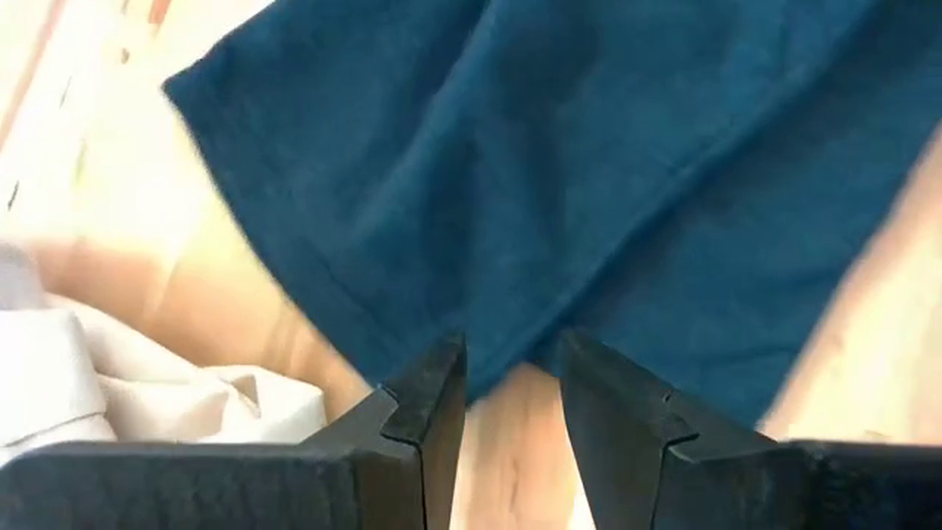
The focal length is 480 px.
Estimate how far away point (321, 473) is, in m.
0.034
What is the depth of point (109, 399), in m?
0.150
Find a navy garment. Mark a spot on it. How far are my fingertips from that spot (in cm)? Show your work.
Where the fingertips would meet: pixel (518, 352), depth ≈ 11.0 cm
Navy garment: pixel (511, 170), depth ≈ 18.5 cm
Forward = object depth - fingertip depth = 18.5 - 11.0 = 7.5 cm
Right of the fingertips ≈ 0.4 cm
Down from the fingertips ≈ -5.7 cm
Straight-line distance = sqrt(forward^2 + right^2 + down^2) = sqrt(7.5^2 + 0.4^2 + (-5.7)^2) = 9.4 cm
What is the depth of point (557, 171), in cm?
18.6
